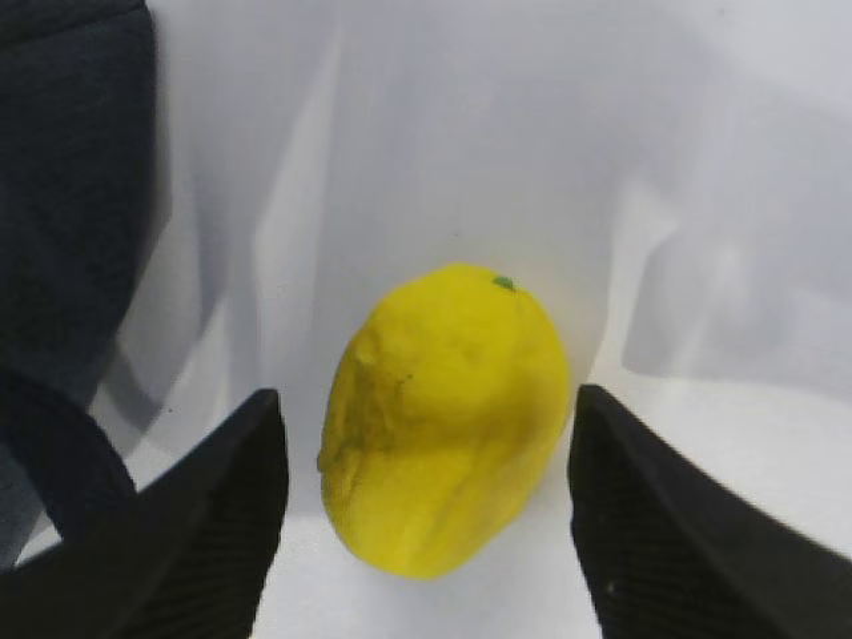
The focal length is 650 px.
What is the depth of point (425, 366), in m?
0.13
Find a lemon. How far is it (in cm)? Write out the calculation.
Location: (446, 413)
Endpoints: (369, 563), (510, 280)
Size in pixels = √((510 - 369)² + (563 - 280)²) = 316 px
Real size ≈ 6.4 cm
Distance = focal length · real size / size in pixels = 650 · 6.4 / 316 = 13.2 cm
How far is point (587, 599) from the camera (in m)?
0.15
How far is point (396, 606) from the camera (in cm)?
18.1
